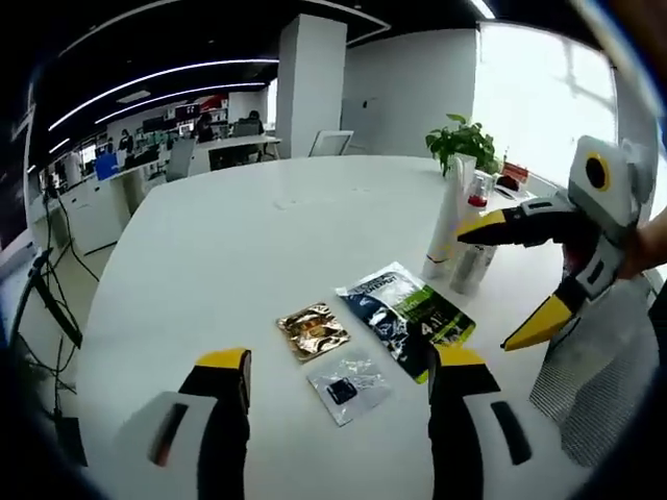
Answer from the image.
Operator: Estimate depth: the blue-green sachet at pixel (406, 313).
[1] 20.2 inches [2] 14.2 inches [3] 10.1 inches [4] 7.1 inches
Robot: [3] 10.1 inches
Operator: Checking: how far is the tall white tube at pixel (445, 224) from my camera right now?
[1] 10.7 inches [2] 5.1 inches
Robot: [1] 10.7 inches
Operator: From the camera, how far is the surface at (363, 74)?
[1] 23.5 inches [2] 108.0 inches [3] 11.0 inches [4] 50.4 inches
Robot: [2] 108.0 inches
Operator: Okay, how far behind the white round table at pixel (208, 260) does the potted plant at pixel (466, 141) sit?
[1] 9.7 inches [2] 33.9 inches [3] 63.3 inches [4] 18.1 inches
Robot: [4] 18.1 inches
